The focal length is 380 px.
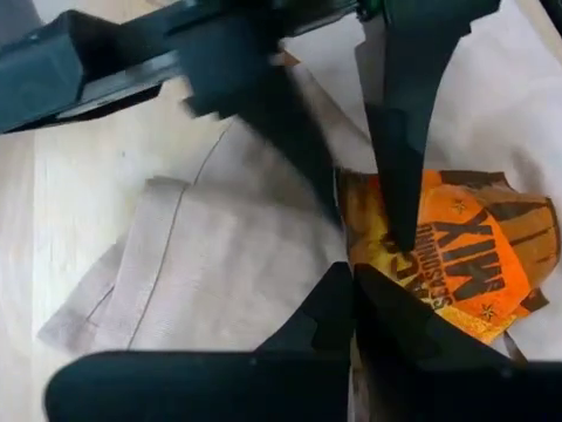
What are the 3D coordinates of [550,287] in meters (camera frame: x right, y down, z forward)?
(0.124, 0.035, 0.164)

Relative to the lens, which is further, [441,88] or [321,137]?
[441,88]

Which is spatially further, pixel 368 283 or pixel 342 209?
pixel 342 209

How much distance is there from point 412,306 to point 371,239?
5.4 cm

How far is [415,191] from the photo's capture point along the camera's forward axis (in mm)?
121

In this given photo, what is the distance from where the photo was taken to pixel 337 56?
189 millimetres

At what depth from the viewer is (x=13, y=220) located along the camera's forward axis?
6.50 inches

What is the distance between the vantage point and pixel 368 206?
5.07 inches

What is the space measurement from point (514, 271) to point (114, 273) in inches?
6.22

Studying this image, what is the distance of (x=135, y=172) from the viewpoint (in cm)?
17.9

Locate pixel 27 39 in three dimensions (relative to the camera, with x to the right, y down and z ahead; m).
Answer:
(-0.060, -0.041, 0.094)

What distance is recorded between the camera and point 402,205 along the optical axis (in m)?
0.12

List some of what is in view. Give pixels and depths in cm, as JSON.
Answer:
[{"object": "sachet", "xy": [457, 264], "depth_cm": 13.4}]

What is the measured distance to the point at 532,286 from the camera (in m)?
0.14

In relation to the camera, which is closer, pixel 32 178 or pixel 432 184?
pixel 432 184

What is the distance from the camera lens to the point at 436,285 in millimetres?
129

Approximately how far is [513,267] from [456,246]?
0.03m
